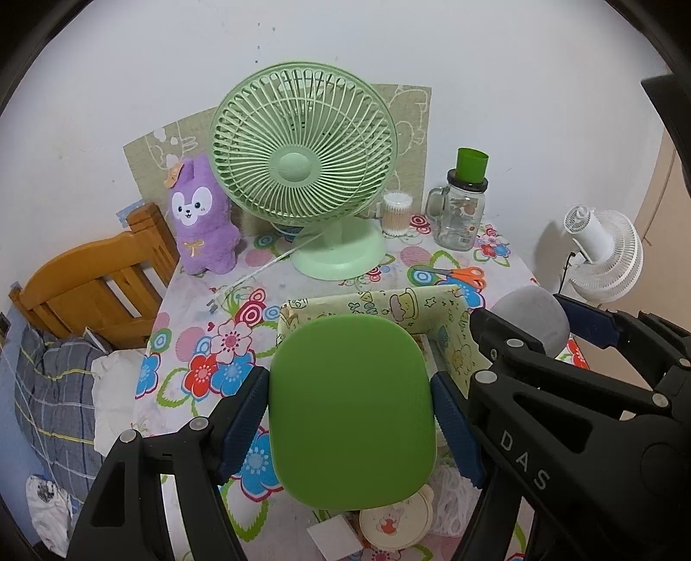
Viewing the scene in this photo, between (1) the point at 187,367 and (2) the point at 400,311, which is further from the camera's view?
(1) the point at 187,367

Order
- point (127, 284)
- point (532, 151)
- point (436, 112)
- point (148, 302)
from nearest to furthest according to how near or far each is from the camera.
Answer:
point (436, 112), point (532, 151), point (127, 284), point (148, 302)

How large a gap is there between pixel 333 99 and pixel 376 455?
270 mm

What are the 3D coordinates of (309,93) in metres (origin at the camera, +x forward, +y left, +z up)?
(0.188, 0.036, 0.193)

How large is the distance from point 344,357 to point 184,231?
430mm

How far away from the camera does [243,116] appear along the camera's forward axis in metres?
0.203

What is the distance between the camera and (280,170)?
0.246 m

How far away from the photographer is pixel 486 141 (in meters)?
0.438

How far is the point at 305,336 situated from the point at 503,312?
0.100 meters

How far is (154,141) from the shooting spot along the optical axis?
1.083 feet

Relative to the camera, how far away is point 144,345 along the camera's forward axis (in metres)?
0.691

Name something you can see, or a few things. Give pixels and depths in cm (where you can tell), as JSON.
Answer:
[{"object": "green case", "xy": [350, 410], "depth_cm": 10.4}, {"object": "purple plush", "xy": [201, 215], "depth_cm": 38.8}, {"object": "box", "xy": [449, 328], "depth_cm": 29.0}, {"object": "green cup", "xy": [472, 165], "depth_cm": 34.6}, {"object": "green fan", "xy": [304, 181], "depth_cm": 26.1}, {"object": "glass jar", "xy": [460, 215]}]

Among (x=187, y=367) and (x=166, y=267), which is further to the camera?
(x=166, y=267)

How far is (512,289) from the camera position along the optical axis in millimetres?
400

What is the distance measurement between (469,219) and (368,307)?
267 millimetres

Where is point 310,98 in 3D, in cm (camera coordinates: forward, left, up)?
(19.0, 3.5, 18.8)

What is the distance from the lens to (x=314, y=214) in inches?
12.10

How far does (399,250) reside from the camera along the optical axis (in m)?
0.474
